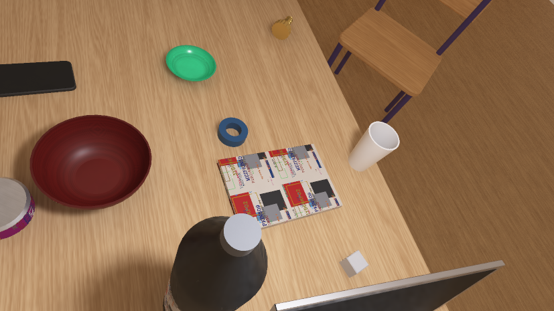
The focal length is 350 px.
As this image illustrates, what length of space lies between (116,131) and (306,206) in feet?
1.173

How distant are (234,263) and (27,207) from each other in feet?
1.223

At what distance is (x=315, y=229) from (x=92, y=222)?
0.375m

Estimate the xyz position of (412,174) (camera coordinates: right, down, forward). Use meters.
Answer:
(0.738, 0.102, 1.882)

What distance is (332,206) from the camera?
66.6 centimetres

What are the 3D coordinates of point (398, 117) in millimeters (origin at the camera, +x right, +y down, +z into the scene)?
(738, -231, 2096)

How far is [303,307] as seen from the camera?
358 mm

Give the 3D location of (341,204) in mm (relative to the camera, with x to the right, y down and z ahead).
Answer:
(127, 97, 675)

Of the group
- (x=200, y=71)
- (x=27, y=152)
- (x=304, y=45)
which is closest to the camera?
(x=27, y=152)

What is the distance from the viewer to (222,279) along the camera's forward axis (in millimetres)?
288

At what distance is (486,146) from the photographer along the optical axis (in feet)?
7.294

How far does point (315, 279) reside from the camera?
23.35 inches

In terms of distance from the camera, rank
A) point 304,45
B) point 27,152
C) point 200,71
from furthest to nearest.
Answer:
point 304,45
point 200,71
point 27,152

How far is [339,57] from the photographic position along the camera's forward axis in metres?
2.226

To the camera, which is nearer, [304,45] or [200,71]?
[200,71]

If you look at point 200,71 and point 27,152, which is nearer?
point 27,152

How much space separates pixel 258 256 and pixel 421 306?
0.344 m

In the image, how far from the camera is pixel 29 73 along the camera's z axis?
61.7 cm

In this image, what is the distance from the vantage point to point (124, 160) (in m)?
0.587

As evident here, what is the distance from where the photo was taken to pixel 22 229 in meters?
0.489

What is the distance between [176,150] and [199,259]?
0.378 metres

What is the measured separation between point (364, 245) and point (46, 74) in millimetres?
667

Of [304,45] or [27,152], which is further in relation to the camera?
[304,45]
